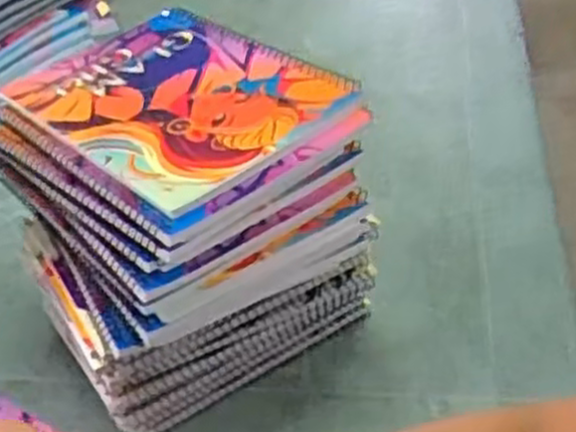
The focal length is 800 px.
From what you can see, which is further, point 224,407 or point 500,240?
point 500,240

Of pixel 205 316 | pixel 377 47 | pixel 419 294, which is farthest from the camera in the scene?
pixel 377 47

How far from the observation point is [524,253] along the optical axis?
0.693 m

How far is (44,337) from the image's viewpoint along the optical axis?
2.048 feet

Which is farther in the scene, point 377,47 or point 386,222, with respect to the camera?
point 377,47

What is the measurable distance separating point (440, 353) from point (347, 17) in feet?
1.979

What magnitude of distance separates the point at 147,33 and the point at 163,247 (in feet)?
0.750

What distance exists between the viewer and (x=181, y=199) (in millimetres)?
410

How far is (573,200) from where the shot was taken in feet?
7.640

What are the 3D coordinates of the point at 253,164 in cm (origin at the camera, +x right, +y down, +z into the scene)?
(-1.9, -2.8, 43.4)

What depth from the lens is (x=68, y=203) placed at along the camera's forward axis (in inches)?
18.39

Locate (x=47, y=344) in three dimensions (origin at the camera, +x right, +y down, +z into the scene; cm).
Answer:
(-18.9, 10.1, 61.9)

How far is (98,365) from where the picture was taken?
1.522 ft

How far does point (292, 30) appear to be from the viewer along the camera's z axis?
1.077 meters

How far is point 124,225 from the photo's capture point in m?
0.426

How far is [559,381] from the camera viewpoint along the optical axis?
1.873 feet

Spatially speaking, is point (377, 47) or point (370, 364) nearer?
point (370, 364)

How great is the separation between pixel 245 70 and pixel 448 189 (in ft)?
1.111

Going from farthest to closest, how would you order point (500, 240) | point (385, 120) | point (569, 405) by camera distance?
1. point (385, 120)
2. point (500, 240)
3. point (569, 405)

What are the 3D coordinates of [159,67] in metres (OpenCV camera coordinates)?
(-0.086, -0.099, 0.532)

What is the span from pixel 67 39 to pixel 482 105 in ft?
1.537

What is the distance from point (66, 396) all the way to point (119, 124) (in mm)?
223

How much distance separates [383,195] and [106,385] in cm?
35.9
